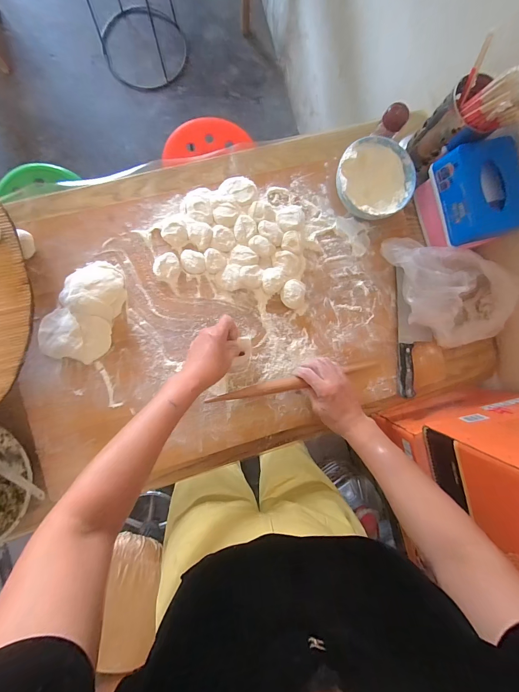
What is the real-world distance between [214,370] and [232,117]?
4.625ft

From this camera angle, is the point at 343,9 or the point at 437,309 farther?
the point at 343,9

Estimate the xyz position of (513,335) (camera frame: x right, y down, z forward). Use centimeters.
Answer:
(52.6, -2.3, 64.3)

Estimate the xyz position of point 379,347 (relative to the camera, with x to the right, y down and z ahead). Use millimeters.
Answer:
(244, 3, 637)

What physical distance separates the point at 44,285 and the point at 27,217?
122 mm

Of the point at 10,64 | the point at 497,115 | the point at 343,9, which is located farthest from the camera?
the point at 10,64

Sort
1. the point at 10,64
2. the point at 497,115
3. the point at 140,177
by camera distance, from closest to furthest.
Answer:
the point at 497,115
the point at 140,177
the point at 10,64

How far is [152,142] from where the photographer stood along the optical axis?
128.9cm

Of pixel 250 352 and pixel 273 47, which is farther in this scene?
pixel 273 47

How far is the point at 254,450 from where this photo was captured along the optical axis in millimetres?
621

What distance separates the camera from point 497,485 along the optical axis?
15.74 inches

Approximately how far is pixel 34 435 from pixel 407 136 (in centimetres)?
93.9

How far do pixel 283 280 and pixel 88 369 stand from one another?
15.63 inches

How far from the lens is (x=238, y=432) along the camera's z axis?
1.980ft

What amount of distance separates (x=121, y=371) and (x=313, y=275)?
41.0 cm

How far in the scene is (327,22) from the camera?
924 mm

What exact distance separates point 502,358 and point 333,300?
1.314ft

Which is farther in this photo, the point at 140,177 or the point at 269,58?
the point at 269,58

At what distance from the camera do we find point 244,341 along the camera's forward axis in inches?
22.76

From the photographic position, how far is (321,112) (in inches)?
44.37

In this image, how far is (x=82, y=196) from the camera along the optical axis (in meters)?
0.581

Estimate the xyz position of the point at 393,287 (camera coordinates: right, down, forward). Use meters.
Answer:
(0.276, -0.121, 0.637)

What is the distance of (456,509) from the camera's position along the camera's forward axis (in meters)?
0.402
